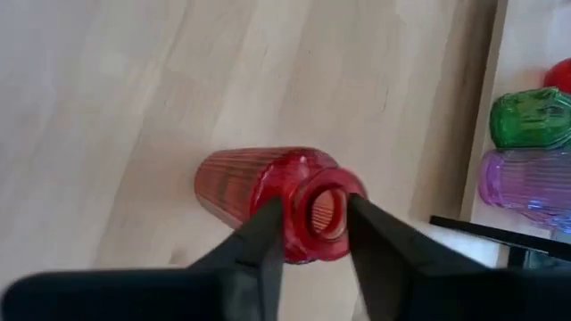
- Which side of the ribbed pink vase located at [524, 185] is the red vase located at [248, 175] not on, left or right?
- Right.
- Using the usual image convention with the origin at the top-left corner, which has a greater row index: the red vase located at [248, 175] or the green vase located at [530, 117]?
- The red vase.
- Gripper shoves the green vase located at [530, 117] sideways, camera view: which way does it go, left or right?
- Right.
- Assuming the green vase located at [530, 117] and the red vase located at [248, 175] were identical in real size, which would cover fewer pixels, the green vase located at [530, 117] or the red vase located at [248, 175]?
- The green vase.
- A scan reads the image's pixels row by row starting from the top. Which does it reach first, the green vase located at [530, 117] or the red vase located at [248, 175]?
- The green vase.
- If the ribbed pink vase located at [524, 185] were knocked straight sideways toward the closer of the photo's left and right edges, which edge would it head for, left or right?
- Right.
